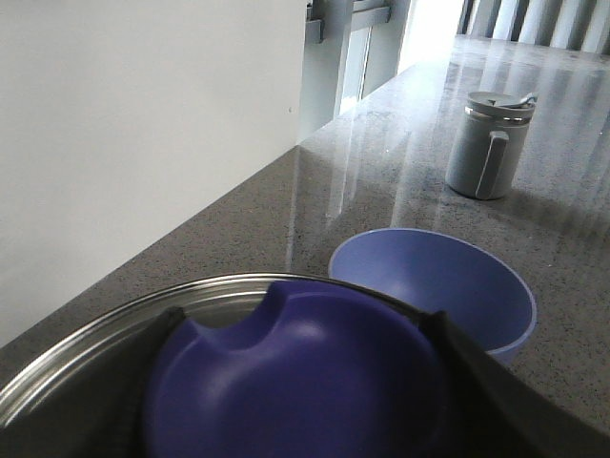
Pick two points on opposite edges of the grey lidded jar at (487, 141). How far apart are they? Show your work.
True size: about 7.9 cm
Endpoints: (458, 132), (520, 151)
Size in the image = sqrt((520 - 458)^2 + (151 - 132)^2) = 65 px
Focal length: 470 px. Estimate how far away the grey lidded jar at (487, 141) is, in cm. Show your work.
Depth = focal length * true size / size in the image = 470 * 7.9 / 65 = 57.1 cm
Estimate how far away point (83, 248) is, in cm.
37.5
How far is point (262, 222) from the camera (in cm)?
51.7
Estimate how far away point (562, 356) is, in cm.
38.4
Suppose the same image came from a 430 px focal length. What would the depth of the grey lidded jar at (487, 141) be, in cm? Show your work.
Depth = focal length * true size / size in the image = 430 * 7.9 / 65 = 52.3 cm
